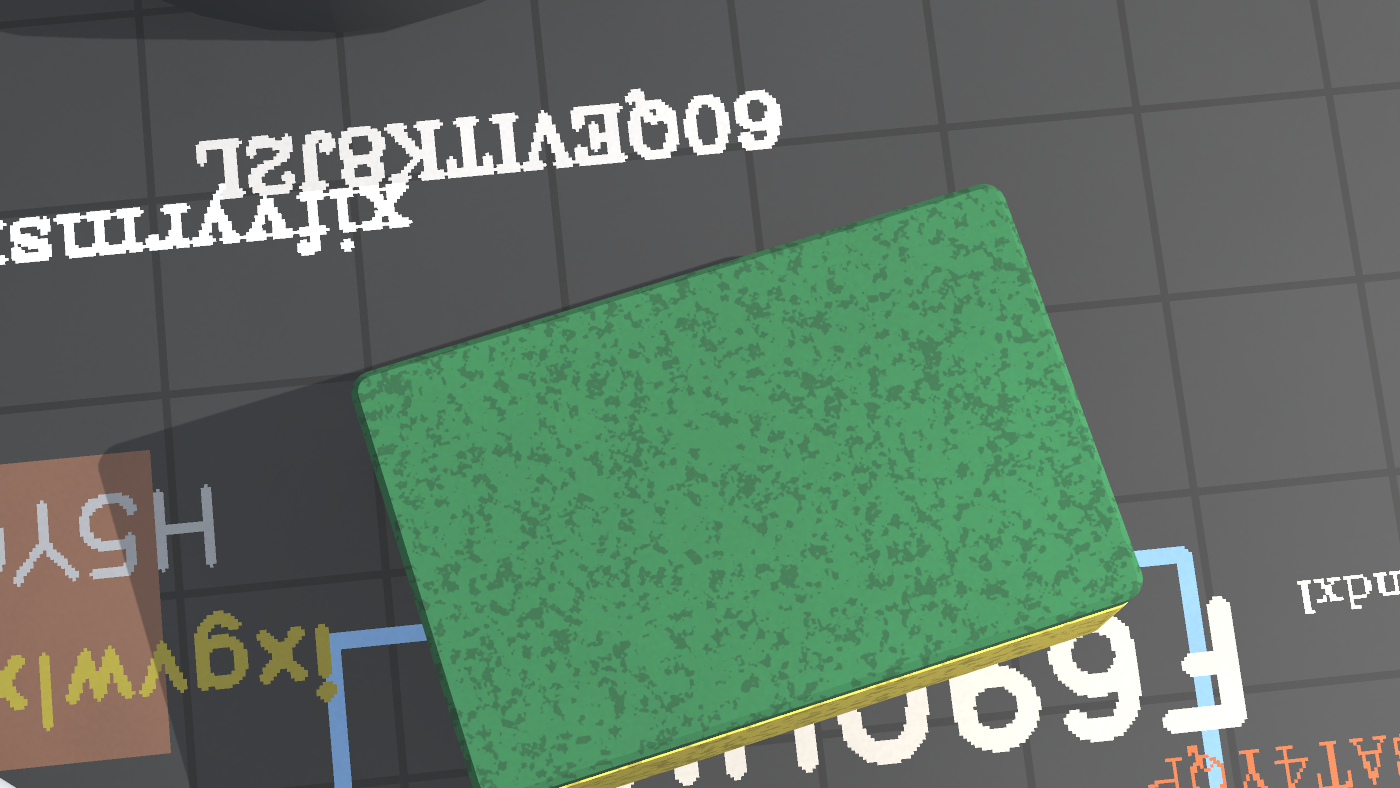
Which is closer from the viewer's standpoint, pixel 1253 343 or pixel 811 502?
pixel 811 502

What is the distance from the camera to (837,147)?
46.3 cm

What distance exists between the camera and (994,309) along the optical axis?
1.388ft

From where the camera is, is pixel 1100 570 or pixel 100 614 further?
pixel 100 614

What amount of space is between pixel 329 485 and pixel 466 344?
4.2 centimetres

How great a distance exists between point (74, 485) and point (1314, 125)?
0.659 feet

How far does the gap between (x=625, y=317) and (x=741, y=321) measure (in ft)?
0.054

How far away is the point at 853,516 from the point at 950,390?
0.023 metres

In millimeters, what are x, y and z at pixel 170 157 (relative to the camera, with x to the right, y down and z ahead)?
(-82, -37, 458)

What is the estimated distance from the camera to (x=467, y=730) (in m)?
0.406

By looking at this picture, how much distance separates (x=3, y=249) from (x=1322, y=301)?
0.204 meters

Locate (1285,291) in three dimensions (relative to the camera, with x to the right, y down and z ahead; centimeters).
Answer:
(9.1, -1.6, 46.1)

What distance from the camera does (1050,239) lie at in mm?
461

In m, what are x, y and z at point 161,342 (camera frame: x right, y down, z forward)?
(-0.082, -0.008, 0.452)

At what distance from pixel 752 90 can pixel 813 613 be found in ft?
0.311

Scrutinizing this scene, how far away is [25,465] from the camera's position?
446 millimetres

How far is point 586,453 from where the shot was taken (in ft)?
1.365

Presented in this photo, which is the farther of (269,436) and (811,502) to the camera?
(269,436)

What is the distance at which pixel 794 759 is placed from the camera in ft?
1.446

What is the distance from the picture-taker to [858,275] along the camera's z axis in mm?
424

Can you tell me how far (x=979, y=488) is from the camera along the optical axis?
417 millimetres
